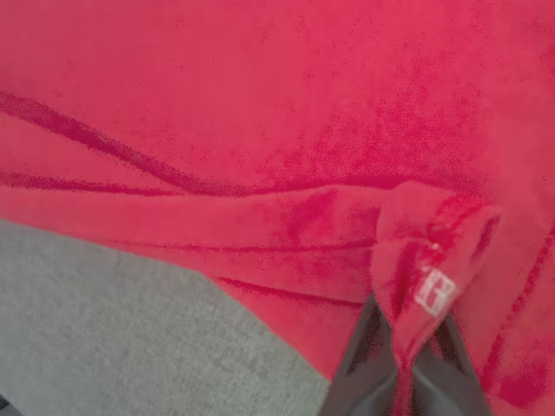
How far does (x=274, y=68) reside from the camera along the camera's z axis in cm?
12.2

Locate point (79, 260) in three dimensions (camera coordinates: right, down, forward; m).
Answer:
(-0.057, 0.016, 0.158)

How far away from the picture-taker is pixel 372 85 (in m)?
0.110

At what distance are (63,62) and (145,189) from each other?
1.91 inches

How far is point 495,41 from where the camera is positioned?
9.5 centimetres

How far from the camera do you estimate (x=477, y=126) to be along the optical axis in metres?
0.097

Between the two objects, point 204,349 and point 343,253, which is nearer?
point 343,253

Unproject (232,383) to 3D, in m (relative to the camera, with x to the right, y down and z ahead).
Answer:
(-0.011, 0.047, 0.132)

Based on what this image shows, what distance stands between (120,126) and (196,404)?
80mm

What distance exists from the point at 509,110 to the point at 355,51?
0.039 m

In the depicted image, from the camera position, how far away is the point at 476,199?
9.2cm

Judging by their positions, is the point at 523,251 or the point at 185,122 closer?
the point at 523,251

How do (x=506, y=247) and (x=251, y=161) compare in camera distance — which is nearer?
(x=506, y=247)

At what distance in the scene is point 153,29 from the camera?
0.140m

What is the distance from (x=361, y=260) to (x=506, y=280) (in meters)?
0.033

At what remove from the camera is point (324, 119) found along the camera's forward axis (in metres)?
0.116

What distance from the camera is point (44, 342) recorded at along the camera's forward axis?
0.547ft

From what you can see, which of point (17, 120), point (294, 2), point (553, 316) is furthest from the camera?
point (17, 120)

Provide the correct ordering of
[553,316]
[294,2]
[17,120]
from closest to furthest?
[553,316], [294,2], [17,120]

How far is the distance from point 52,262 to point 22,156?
0.033 m

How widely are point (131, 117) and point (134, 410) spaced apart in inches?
3.29

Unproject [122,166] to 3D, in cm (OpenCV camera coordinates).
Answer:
(-4.1, -1.1, 14.4)

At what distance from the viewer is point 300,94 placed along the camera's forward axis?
11.9 cm
